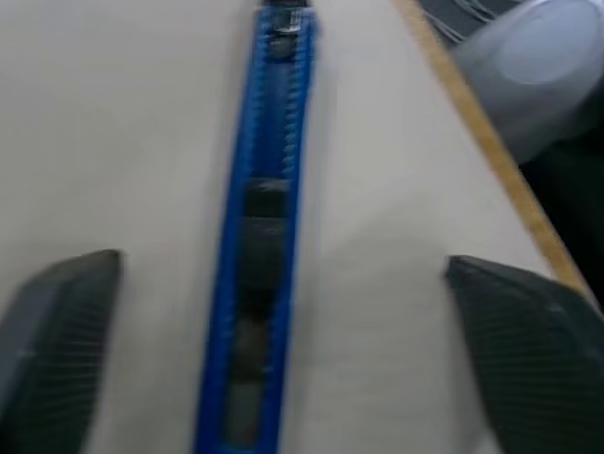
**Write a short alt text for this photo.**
A blue utility cutter lies on a pale tabletop between two dark gripper fingers.

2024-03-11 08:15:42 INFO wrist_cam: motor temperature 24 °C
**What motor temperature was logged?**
24 °C

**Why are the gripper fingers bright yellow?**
They aren't yellow; they're dark grey or black.

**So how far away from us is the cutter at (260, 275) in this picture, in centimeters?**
9.2

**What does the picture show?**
It is a blurry close-up of a long blue cutter on a light surface with a brown edge, with ridged dark gripper fingers at either side.

